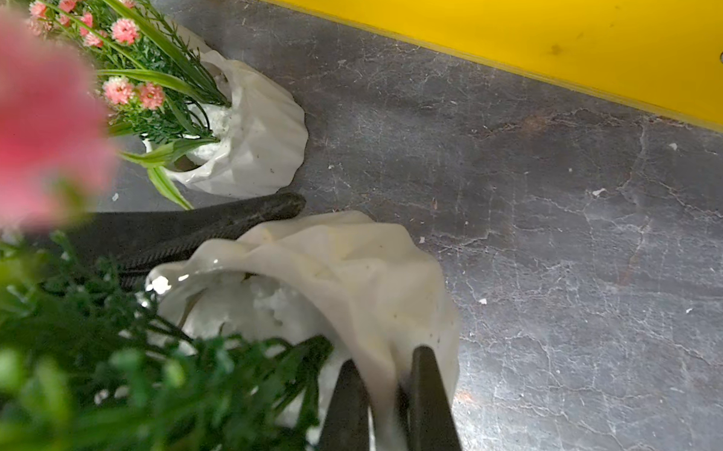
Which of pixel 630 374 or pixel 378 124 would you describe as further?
pixel 378 124

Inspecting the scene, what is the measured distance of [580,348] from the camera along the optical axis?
0.246m

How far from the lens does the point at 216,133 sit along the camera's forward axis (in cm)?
26.4

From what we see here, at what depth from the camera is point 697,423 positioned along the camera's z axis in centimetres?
22.5

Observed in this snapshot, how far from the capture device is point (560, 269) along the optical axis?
9.84 inches

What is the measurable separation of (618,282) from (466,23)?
18.1cm

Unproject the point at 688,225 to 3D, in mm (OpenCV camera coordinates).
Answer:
(185, -1, 225)

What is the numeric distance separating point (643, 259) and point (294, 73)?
27.5 centimetres

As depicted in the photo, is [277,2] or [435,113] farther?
[277,2]

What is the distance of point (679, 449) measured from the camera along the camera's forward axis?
0.228 m

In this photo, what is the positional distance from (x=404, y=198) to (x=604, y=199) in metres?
0.126

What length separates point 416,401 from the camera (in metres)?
0.087

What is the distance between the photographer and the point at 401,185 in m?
0.290

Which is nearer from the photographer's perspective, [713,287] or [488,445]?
[713,287]

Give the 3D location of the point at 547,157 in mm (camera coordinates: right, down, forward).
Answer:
(119, -42, 253)

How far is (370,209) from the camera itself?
0.978 ft

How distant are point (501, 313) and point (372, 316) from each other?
18.5 cm

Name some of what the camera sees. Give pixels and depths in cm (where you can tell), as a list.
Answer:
- grey floor (685,312): 22.6 cm
- pink-flowered potted plant (346,267)
